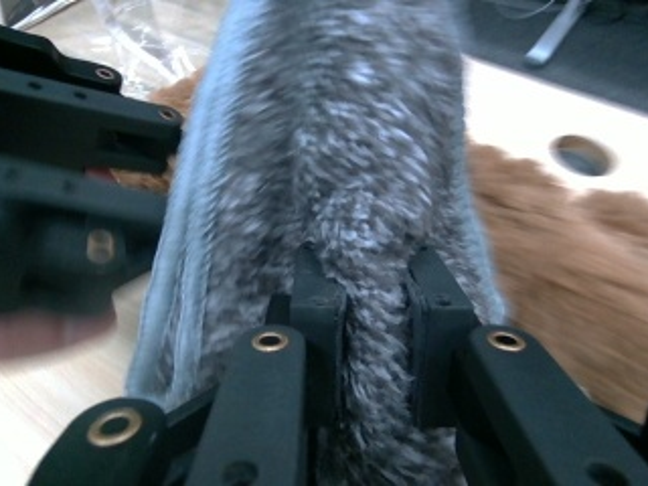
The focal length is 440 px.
Q: Ranking the grey fuzzy cloth at column 349, row 152 and the surface at column 545, row 77 by distance from the camera, which comes out farther?
A: the surface at column 545, row 77
Q: Ranking the surface at column 96, row 27 and the surface at column 347, row 272 by distance from the camera, which comes out farther?
A: the surface at column 96, row 27
Q: Ranking the surface at column 59, row 422 and the surface at column 616, row 63 by distance from the camera, which comes out farther?
A: the surface at column 616, row 63
Q: Ranking the surface at column 79, row 33 and the surface at column 223, row 290 by distance from the camera, which comes out farther?
A: the surface at column 79, row 33
Q: What distance is there between the surface at column 545, row 77 and the surface at column 616, row 63? [mm] A rough figure will do. Spell it out.
A: two hundred ninety-five millimetres
